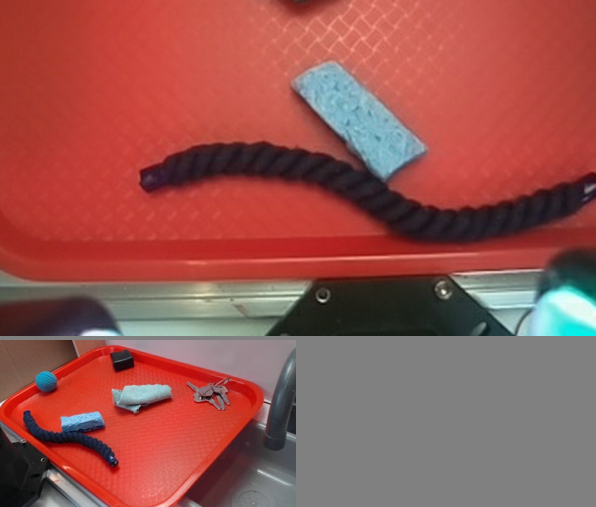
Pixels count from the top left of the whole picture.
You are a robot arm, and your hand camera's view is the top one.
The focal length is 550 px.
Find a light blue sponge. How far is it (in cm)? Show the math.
Position in the image: (359, 116)
Edge pixels: (309, 68), (406, 166)
Size in pixels = √((406 − 309)² + (166 − 68)²) = 138 px
Actual size ≈ 7.5 cm
Distance = focal length × actual size / size in pixels = 550 × 7.5 / 138 = 29.9 cm
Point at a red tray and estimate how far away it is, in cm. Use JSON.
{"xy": [86, 62], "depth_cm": 30.9}
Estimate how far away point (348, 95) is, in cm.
29.9
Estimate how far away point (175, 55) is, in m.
0.310
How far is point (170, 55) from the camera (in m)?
0.310
